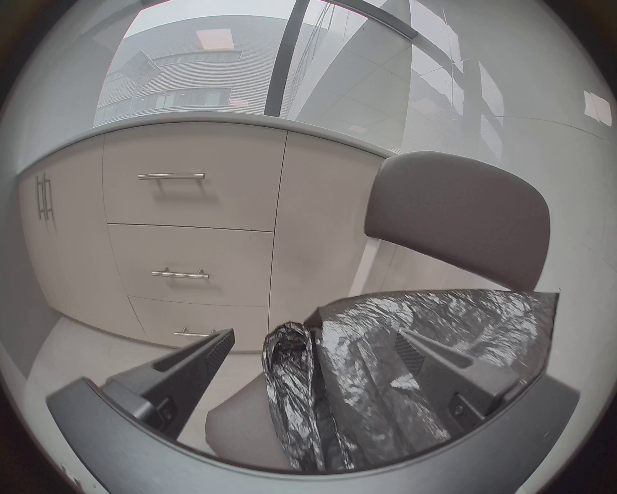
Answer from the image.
Q: between the spot at (311, 110) and the spot at (375, 184) which is further from camera
A: spot at (311, 110)
Q: between the spot at (188, 240) and the spot at (249, 271) which is further from camera
A: spot at (249, 271)
Q: Depth estimate for the spot at (166, 225), please. (Unit: m) Leave out the unit.
A: 0.303
Q: How far away does the spot at (256, 152) sit from the point where this was shot? (Unit: m) Leave out the unit.
A: 0.299
Q: distance camera the spot at (285, 152)
(Unit: m) Leave out the unit.
A: 0.313
Q: Now find how far the spot at (285, 152) is from the spot at (256, 152). (Unit: m) Leave out the unit.
A: 0.059
